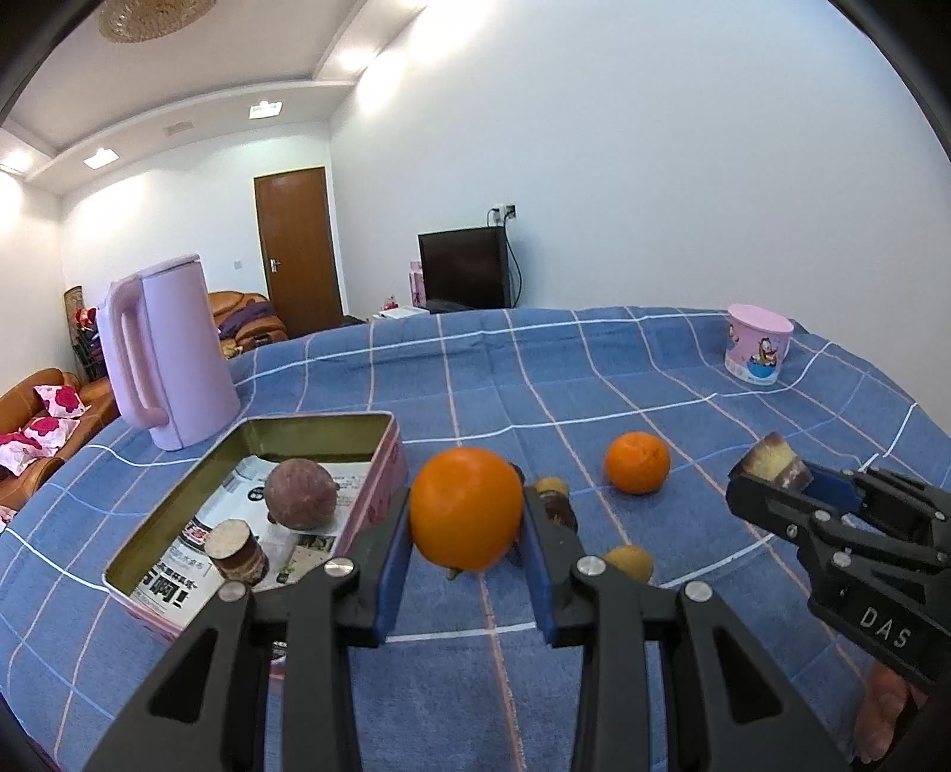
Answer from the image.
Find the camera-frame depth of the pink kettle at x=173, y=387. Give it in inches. 12.2 inches
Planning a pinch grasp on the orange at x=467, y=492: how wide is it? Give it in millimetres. 33 millimetres
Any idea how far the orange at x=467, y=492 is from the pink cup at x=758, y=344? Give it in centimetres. 45.0 centimetres
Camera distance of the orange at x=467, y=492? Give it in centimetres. 9.9 centimetres
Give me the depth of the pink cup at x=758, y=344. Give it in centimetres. 34.1 centimetres
